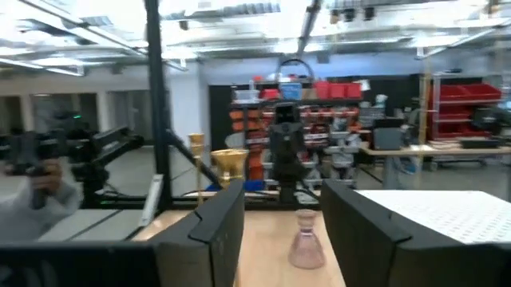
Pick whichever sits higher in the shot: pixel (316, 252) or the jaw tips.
the jaw tips

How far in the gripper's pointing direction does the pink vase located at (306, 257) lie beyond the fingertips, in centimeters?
approx. 26.1 centimeters

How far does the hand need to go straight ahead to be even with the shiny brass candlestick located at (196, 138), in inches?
approx. 13.8 inches

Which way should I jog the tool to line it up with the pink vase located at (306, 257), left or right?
right

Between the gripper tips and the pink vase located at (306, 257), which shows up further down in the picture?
the pink vase located at (306, 257)

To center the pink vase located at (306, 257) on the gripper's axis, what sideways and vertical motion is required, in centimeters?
7.7 centimeters to the right, 29.3 centimeters down

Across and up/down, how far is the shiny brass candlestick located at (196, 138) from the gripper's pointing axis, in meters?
0.123 meters to the left, 0.100 meters down

